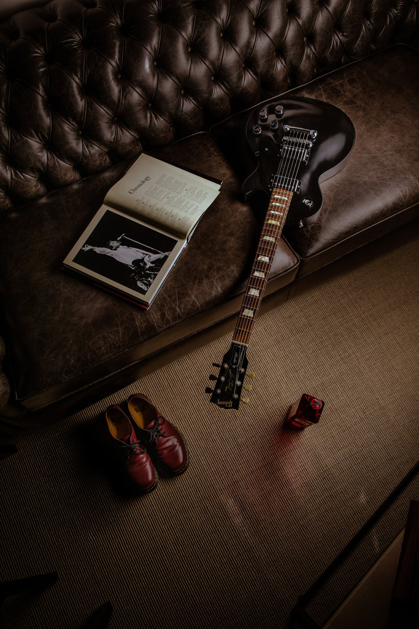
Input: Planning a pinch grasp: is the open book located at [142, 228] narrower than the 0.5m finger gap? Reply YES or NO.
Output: YES
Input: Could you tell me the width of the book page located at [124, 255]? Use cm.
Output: About 20.8cm, judging by the image.
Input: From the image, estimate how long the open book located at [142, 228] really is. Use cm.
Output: About 40.9cm, I think.
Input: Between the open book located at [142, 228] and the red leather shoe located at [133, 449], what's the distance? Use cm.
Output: They're about 64.8cm apart.
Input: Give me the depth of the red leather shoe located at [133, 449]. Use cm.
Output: Around 135.4cm.
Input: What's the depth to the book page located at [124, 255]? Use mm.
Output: It's 1267mm away.
